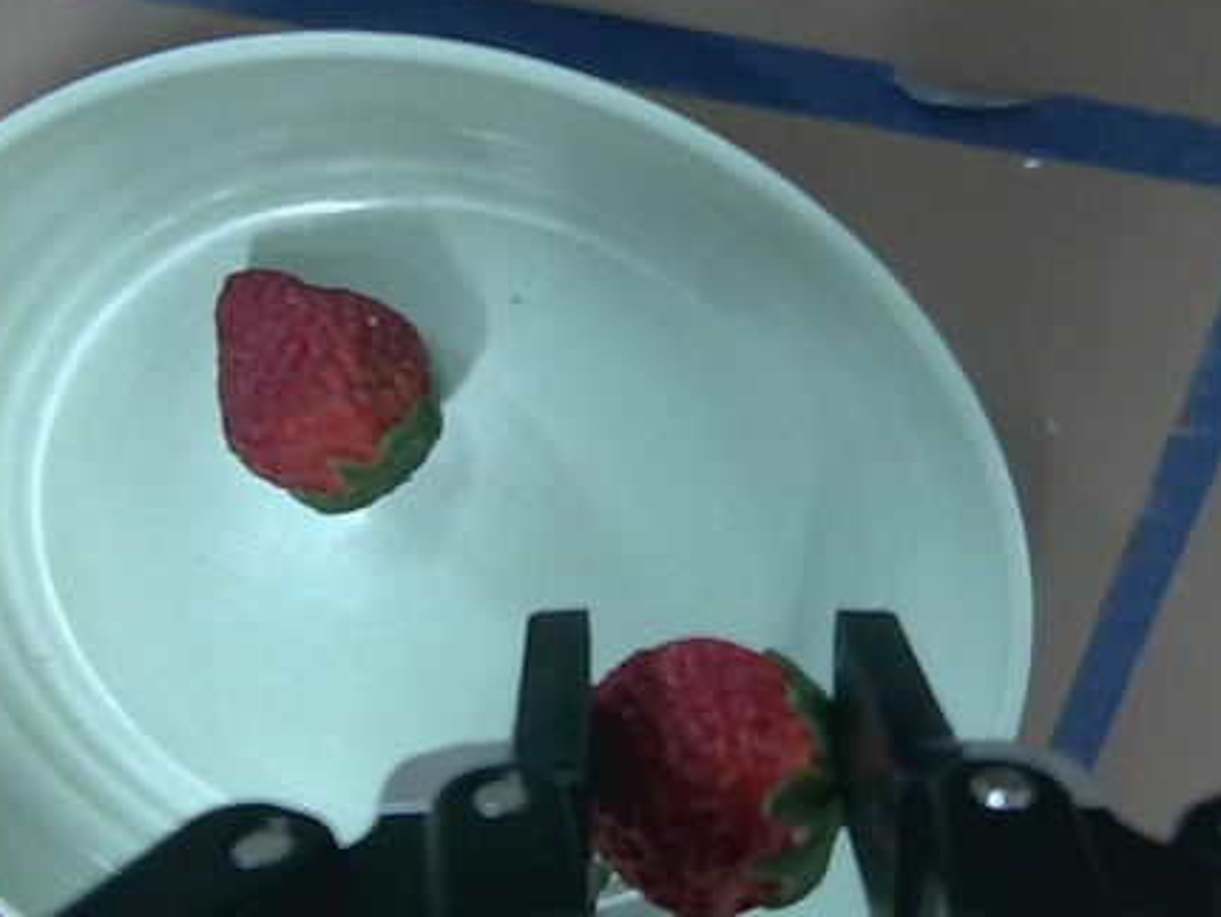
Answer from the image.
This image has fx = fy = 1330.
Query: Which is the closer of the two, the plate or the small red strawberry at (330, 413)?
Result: small red strawberry
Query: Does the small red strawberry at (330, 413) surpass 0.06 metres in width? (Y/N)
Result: N
